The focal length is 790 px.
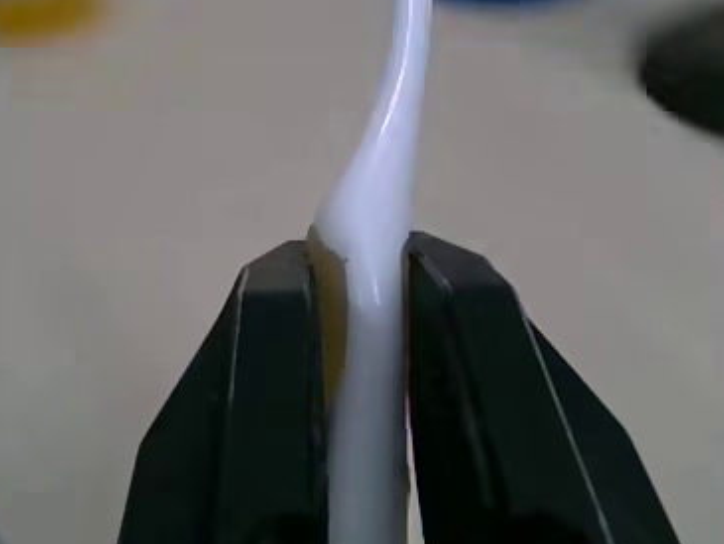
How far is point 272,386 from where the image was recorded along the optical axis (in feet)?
0.218

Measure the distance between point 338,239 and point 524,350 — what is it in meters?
0.030

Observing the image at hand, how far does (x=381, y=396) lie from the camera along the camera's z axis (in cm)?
8.6

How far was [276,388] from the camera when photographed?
0.218 ft

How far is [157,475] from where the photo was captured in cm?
6.4

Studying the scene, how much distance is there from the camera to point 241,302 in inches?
2.98

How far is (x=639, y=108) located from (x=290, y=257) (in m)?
0.298

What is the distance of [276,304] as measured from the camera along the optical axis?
0.074 meters

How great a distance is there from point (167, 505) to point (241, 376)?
12mm

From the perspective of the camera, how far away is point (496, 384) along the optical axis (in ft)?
0.222

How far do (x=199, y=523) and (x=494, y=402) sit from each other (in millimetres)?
25

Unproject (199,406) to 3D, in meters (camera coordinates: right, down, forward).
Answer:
(-0.014, 0.012, 0.069)

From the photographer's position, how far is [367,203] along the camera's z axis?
97 millimetres

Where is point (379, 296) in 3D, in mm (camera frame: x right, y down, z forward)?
(2, 3, 88)
